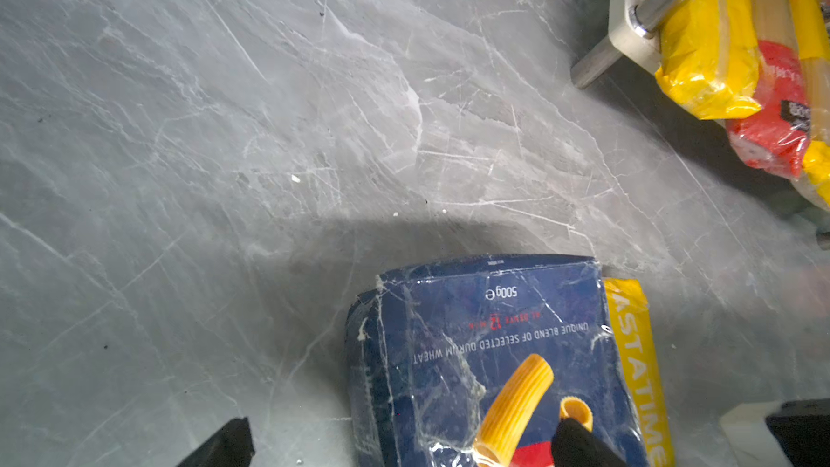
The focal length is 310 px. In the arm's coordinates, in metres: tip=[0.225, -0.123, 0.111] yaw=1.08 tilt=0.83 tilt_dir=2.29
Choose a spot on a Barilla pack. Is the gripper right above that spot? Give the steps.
Barilla pack: pixel (480, 343)
Going straight down, the gripper lands at: (374, 413)
Offset right in the image ≈ 0.053 m
Offset up in the image ≈ 0.027 m
Image right, in the arm's axes = (cos(yaw), sin(yaw)) = (cos(1.08), sin(1.08)) = (0.471, 0.882)
Image up, in the arm's axes = (-sin(yaw), cos(yaw)) = (-0.882, 0.471)
Move = offset right · image right + offset up · image up = 0.053 · (0.471, 0.882) + 0.027 · (-0.882, 0.471) = (0.001, 0.059) m
Goal = tip + move = (0.225, -0.123) + (0.001, 0.059) = (0.226, -0.064) m
Distance to move = √(0.001² + 0.059²) = 0.059 m
Lined up (within 0.02 m)? 0.059 ≥ 0.02, so no
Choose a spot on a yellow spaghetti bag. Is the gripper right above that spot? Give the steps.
Yellow spaghetti bag: pixel (707, 75)
Going straight down, the gripper lands at: (374, 413)
Offset right in the image ≈ 0.239 m
Offset up in the image ≈ 0.208 m
Image right, in the arm's axes = (cos(yaw), sin(yaw)) = (cos(1.08), sin(1.08)) = (0.471, 0.882)
Image up, in the arm's axes = (-sin(yaw), cos(yaw)) = (-0.882, 0.471)
Move = offset right · image right + offset up · image up = 0.239 · (0.471, 0.882) + 0.208 · (-0.882, 0.471) = (-0.071, 0.309) m
Goal = tip + move = (0.225, -0.123) + (-0.071, 0.309) = (0.154, 0.186) m
Distance to move = √((-0.071)² + 0.309²) = 0.317 m
Lined up (within 0.02 m)? 0.317 ≥ 0.02, so no
